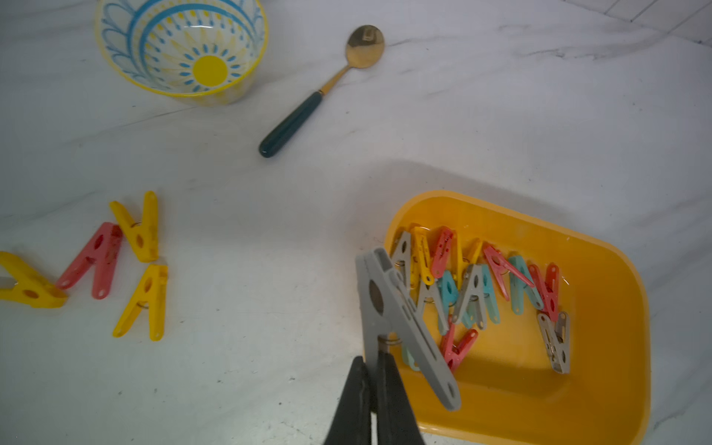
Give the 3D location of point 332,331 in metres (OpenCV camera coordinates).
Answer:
(-0.029, 0.091, 0.225)

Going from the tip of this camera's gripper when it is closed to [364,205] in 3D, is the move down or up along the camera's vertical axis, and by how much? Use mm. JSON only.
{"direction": "up", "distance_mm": 67}

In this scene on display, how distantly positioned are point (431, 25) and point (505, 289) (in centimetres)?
29.9

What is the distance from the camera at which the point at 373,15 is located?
0.955ft

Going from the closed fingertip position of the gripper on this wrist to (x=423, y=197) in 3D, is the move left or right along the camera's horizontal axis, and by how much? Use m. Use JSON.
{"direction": "right", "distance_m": 0.046}

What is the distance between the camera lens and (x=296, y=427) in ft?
0.680

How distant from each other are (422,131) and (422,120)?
0.012 metres

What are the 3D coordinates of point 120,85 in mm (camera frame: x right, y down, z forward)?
(-224, -118, 227)

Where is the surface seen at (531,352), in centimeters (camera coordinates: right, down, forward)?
(17.0, 12.5, 25.6)

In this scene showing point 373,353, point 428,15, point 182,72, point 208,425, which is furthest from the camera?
point 428,15

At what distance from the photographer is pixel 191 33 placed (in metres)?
0.233

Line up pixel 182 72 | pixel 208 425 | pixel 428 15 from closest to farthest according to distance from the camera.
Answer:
pixel 208 425, pixel 182 72, pixel 428 15

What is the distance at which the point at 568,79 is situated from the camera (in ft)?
1.078

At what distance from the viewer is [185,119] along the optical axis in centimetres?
23.3

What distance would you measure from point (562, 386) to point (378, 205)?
24.9cm

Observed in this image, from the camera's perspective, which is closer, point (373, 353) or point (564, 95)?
point (373, 353)

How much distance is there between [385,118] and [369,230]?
0.117 m

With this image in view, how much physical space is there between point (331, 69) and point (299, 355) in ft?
0.881

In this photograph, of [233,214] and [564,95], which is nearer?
[233,214]

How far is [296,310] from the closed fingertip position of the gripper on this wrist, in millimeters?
143

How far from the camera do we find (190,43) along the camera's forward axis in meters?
0.235

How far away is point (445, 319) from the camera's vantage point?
0.230 metres

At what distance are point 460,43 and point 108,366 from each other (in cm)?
45.7

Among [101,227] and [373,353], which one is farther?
[101,227]

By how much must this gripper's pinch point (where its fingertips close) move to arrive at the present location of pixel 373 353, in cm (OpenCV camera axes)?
(0.3, -0.8, -0.9)

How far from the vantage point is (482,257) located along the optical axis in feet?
0.833

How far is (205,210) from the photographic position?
8.79 inches
